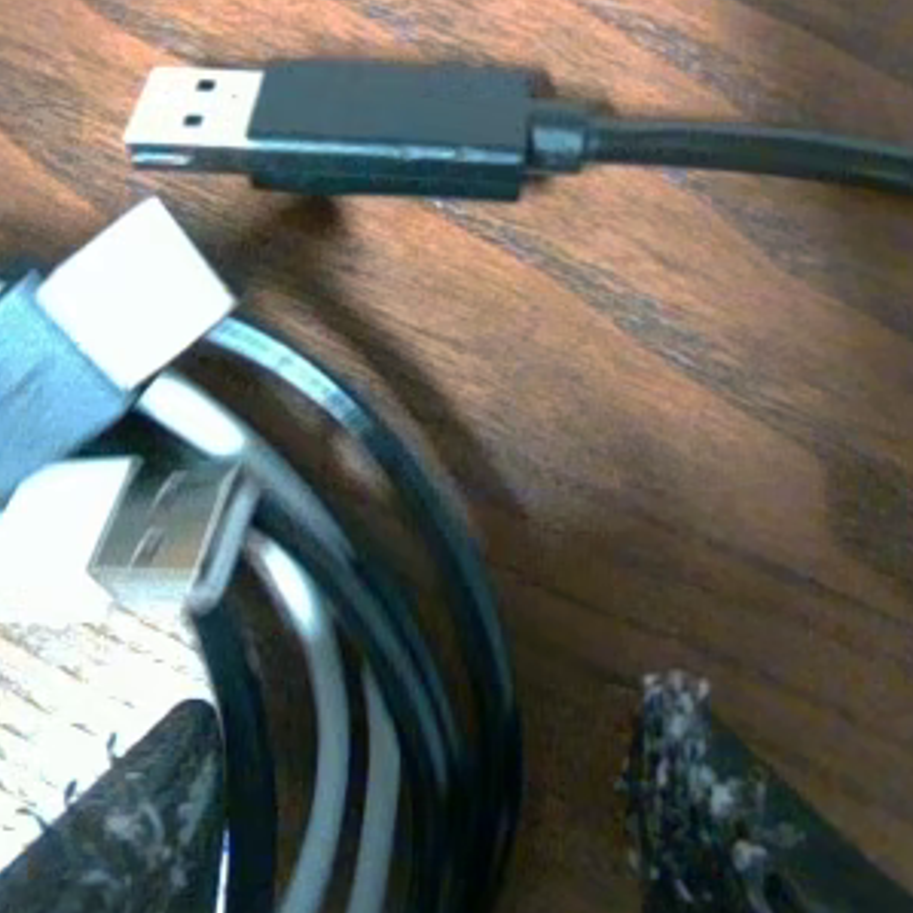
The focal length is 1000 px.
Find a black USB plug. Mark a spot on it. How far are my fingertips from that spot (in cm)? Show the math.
Where the fingertips would meet: pixel (407, 811), depth: about 9.5 cm
Black USB plug: pixel (334, 129), depth: about 9.6 cm
Forward = object depth - fingertip depth = 9.6 - 9.5 = 0.1 cm
Right of the fingertips: about -0.7 cm
Down from the fingertips: about -6.6 cm
Straight-line distance = sqrt(forward^2 + right^2 + down^2) = sqrt(0.1^2 + (-0.7)^2 + (-6.6)^2) = 6.6 cm
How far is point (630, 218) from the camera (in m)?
0.10
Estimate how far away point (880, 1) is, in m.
0.10
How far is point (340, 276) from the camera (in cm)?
10.7
